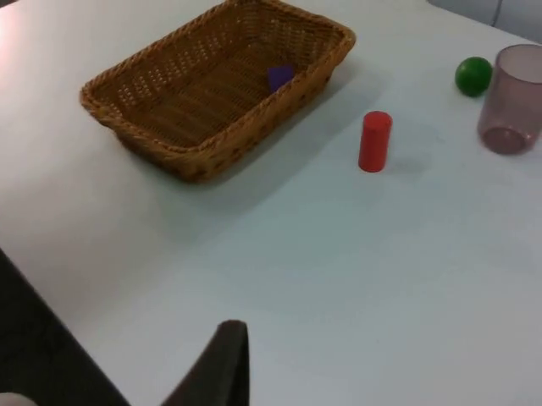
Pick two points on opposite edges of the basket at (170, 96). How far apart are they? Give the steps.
True size ≈ 29.0 cm
Opposite edges: (126, 146), (320, 15)
Size in pixels = √((320 - 126)² + (146 - 15)²) = 234 px
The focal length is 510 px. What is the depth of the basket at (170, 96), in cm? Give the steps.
Depth = focal length × true size / size in pixels = 510 × 29.0 / 234 = 63.2 cm
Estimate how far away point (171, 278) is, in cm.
47.6
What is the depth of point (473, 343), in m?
0.418
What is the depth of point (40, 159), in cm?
59.7
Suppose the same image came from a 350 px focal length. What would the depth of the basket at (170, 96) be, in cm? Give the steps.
Depth = focal length × true size / size in pixels = 350 × 29.0 / 234 = 43.4 cm
